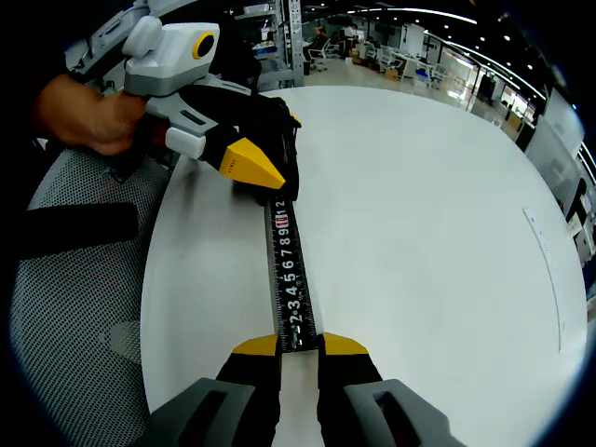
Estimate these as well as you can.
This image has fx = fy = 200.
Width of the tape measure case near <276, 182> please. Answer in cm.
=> 3
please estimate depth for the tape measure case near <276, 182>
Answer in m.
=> 0.15
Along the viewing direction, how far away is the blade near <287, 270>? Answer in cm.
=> 13
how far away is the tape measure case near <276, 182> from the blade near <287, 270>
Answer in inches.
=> 3
